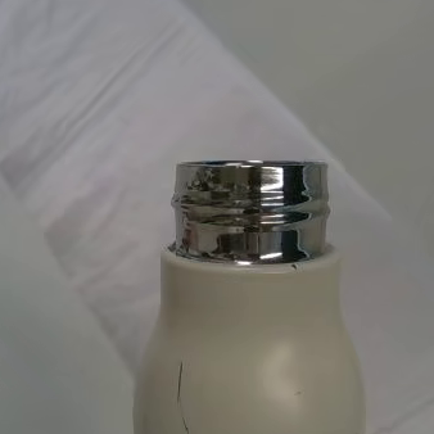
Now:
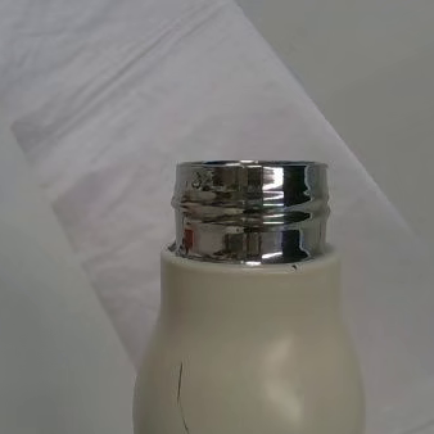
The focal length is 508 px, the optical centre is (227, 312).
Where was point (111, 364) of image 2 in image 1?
[110, 378]
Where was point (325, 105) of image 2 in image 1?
[301, 107]
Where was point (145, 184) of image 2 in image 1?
[130, 202]
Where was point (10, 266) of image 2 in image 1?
[3, 294]
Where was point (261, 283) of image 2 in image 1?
moved
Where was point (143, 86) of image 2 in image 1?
[119, 110]
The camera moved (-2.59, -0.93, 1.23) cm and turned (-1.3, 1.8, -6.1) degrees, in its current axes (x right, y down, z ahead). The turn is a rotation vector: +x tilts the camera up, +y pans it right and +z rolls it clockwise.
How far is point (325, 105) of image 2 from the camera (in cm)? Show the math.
Same point in image 1: (301, 107)
Lens distortion: small
With the camera's turn undone = (301, 107) rotated by (1.3, -1.8, 6.1) degrees = (307, 103)
Shift in x = 307 − 325 = -18 px
Pixels from centre = 307 − 227 = 80 px
Depth = (focal length × move right − pixels from centre × move ahead) / shift = (508 × (-2.59) − 80 × 1.23) / (-18) = (-1315.72 − 98.4) / (-18) = -1414.12 / (-18) = 78.6 cm
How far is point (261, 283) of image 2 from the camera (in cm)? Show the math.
Same point in image 1: it moved, so can't triangulate
Depth ≈ 12.1 cm
